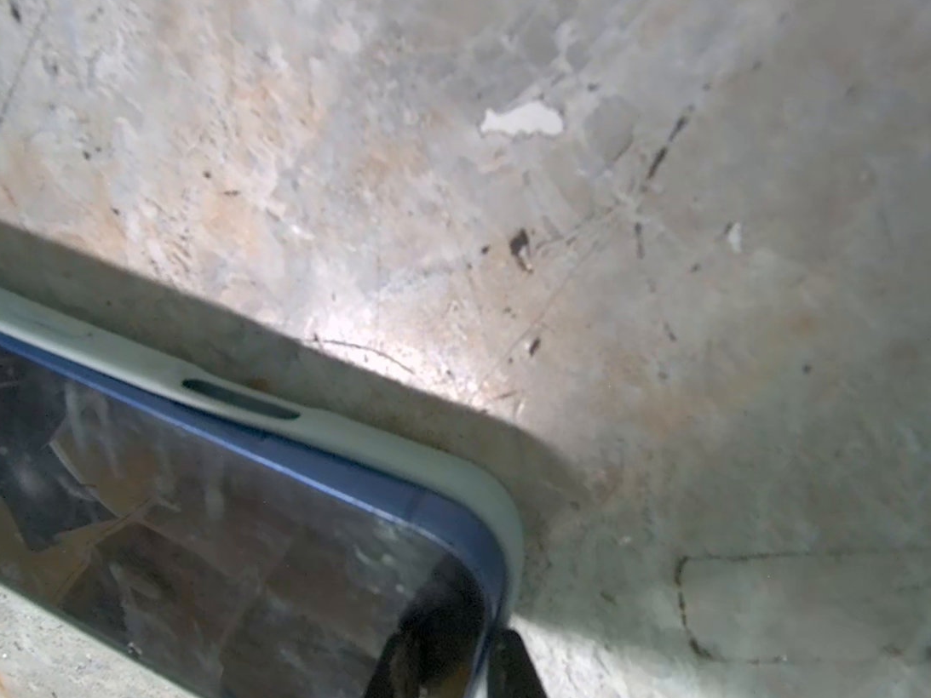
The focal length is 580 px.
| the phone lateral offset from the jaws | Left: 1.5 inches |
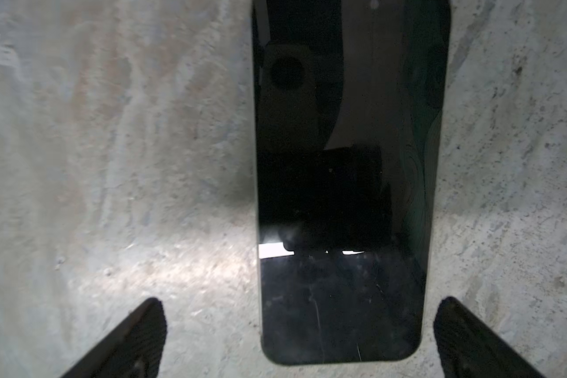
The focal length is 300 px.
| the phone seen at (x=349, y=41) lateral offset from the jaws | Right: 0.8 inches |
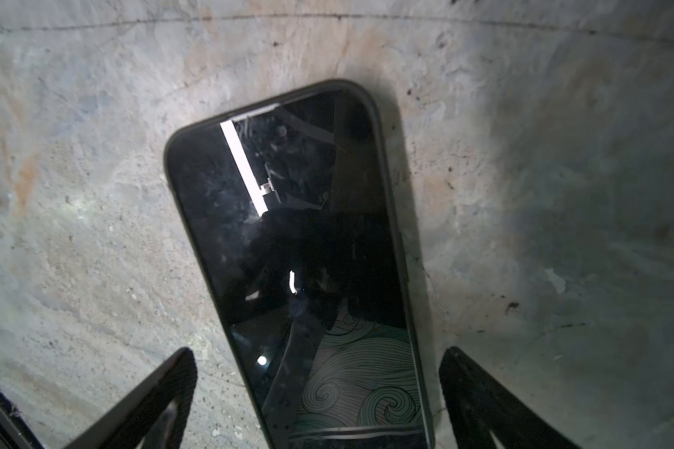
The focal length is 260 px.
| the dark phone case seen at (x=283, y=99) lateral offset from the jaws | Left: 0.3 inches |
